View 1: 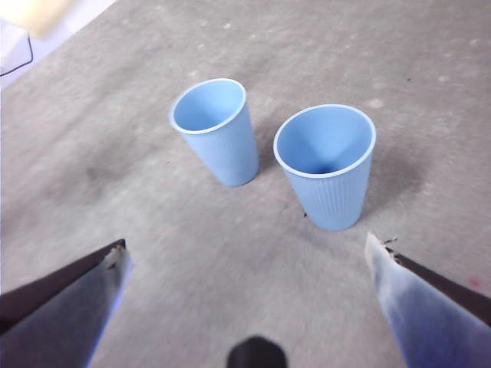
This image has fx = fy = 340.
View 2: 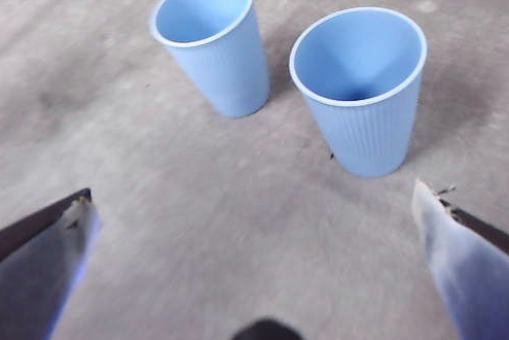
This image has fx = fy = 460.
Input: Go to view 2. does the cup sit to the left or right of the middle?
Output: Right
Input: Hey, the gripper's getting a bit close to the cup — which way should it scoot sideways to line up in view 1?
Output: Right
